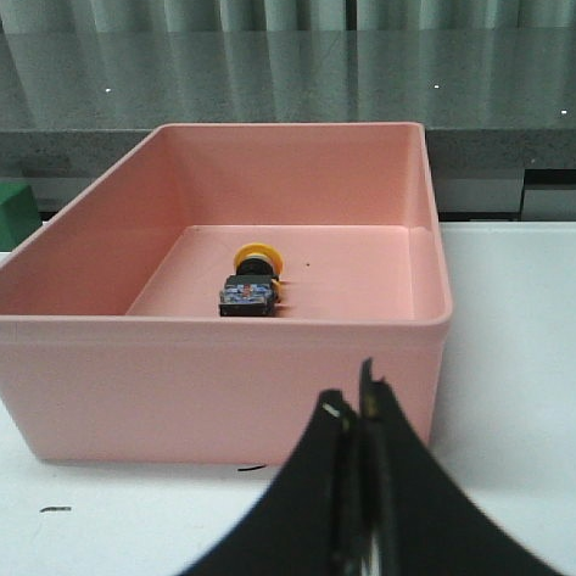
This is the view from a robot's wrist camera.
> Is the pink bin at (107, 358) located on the left relative to the gripper in this image? Write 1 for yes and 0 for no.
1
> Determine whether the button at (250, 283) is within 80 centimetres of the end-effector fingertips. Write 1 for yes and 0 for no.
1
> Would a 30 centimetres advance of the TCP along its approach vector fall short of the pink bin at (107, 358)? Write 1 for yes and 0 for no.
0
